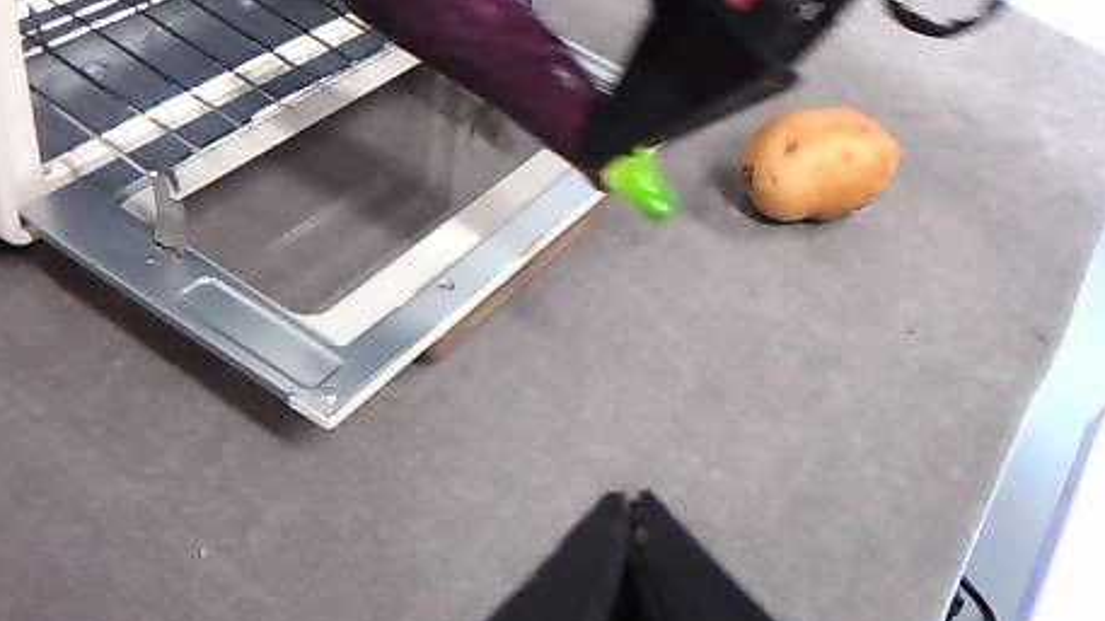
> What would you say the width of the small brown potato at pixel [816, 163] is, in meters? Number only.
0.059
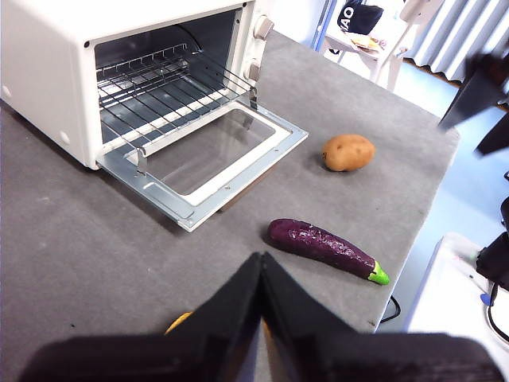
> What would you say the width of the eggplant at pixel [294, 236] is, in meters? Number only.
0.037
